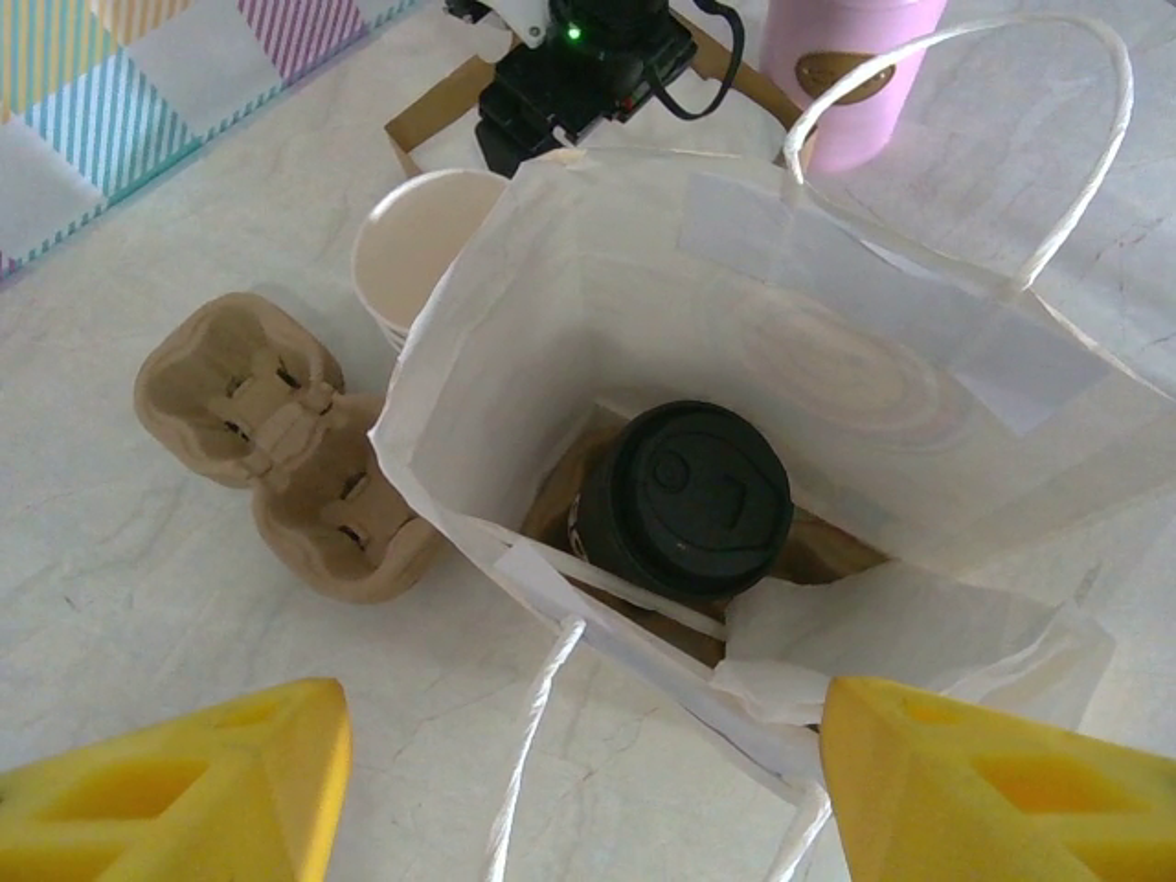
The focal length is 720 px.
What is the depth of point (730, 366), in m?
0.31
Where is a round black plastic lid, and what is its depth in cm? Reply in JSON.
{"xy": [704, 500], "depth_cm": 30.3}
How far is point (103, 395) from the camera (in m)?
0.52
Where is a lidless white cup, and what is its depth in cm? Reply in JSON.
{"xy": [423, 225], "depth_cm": 34.4}
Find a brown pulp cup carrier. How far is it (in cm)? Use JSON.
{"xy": [239, 394], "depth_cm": 47.2}
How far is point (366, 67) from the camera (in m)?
0.60
